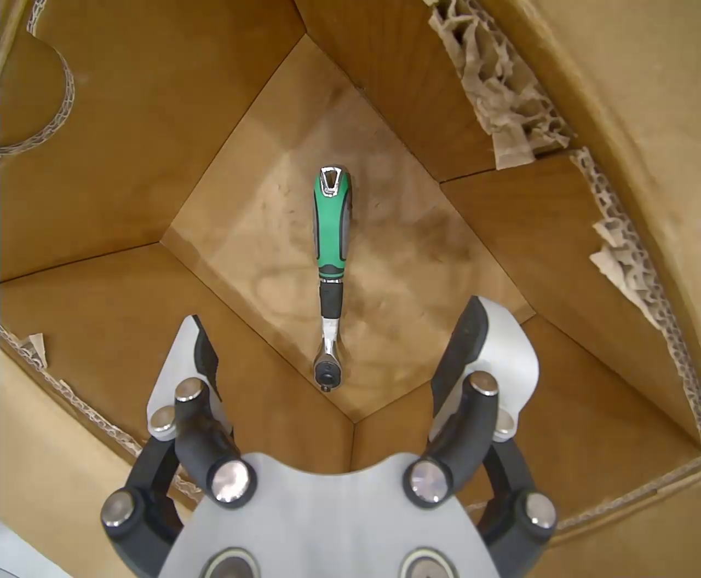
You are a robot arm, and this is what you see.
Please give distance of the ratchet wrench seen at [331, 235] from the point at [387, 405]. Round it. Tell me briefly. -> 8 inches or so.
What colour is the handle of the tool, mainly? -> Green, with black parts
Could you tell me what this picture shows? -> A robot gripper is held over an open cardboard box with a single ratchet wrench lying at the bottom.
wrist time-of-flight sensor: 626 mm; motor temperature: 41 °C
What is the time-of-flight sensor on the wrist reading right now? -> 626 mm
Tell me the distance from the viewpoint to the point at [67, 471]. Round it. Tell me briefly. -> That's 5 inches.
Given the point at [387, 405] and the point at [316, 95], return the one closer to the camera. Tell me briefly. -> That's the point at [316, 95].
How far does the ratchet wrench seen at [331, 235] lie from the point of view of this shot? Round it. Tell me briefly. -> Depth: 8 inches.
